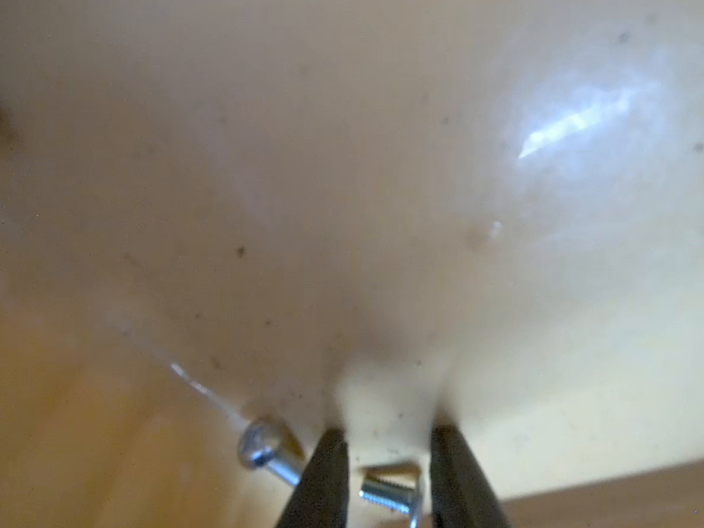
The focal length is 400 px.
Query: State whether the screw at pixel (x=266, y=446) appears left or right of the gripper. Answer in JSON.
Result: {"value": "left"}
